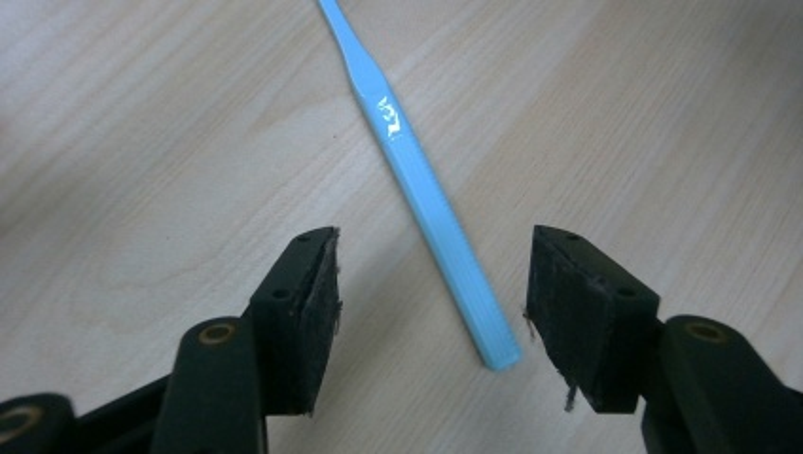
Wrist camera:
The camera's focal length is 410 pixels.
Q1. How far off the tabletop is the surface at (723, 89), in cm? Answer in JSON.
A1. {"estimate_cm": 0.0}

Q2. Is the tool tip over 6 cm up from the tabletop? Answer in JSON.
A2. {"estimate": false}

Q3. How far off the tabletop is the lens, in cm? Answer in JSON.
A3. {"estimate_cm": 13.8}

